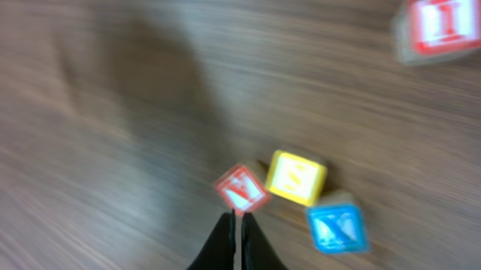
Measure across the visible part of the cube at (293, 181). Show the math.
Physical size ≈ 3.0 cm
Edges: (288, 199), (302, 157)
Size in pixels = √((302 - 288)² + (199 - 157)²) = 44 px
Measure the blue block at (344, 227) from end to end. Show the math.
Physical size ≈ 3.2 cm
Edges: (311, 232), (363, 225)
Size in pixels = √((363 - 311)² + (232 - 225)²) = 52 px
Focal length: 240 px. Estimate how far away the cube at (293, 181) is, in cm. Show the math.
Distance = focal length · physical size / size in pixels = 240 · 3.0 / 44 = 16.4 cm
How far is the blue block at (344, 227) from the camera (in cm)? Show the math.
Distance = focal length · physical size / size in pixels = 240 · 3.2 / 52 = 14.8 cm
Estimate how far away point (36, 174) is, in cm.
30.0
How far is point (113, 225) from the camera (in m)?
0.262
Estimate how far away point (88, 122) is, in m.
0.263
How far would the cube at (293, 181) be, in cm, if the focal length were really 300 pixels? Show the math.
Distance = focal length · physical size / size in pixels = 300 · 3.0 / 44 = 20.5 cm
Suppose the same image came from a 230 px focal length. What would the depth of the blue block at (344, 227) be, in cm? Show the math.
Distance = focal length · physical size / size in pixels = 230 · 3.2 / 52 = 14.2 cm
